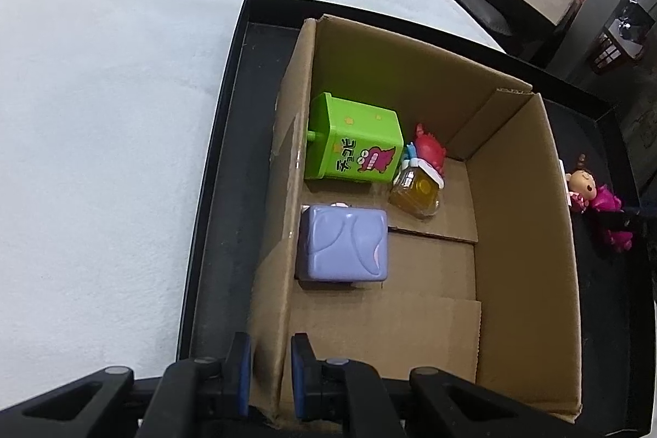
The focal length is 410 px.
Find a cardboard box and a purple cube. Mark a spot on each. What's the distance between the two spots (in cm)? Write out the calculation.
Cardboard box: pixel (524, 236), depth ≈ 20.8 cm
Purple cube: pixel (343, 244), depth ≈ 20.6 cm
Offset across the image ≈ 11.3 cm
Depth offset = 20.8 - 20.6 = 0.2 cm
Total distance = √(offset across the image² + depth offset²) = √(11.3² + 0.2²) = 11.3 cm
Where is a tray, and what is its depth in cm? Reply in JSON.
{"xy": [216, 209], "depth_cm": 25.7}
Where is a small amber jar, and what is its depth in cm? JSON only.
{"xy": [417, 192], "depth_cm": 24.5}
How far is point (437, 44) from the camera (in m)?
0.32
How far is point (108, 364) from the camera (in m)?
0.21
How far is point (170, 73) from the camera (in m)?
0.29
